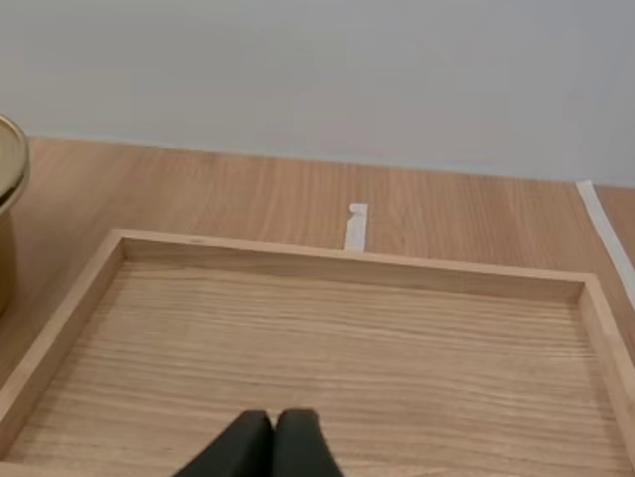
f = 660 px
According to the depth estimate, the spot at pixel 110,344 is 30.2 centimeters from the camera.
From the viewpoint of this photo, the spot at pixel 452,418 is 27.1 centimeters away.
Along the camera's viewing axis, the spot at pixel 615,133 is 44.6 centimeters out.
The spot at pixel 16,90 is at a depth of 47.9 centimeters.
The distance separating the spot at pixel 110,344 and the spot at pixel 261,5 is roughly 24.1 centimeters.
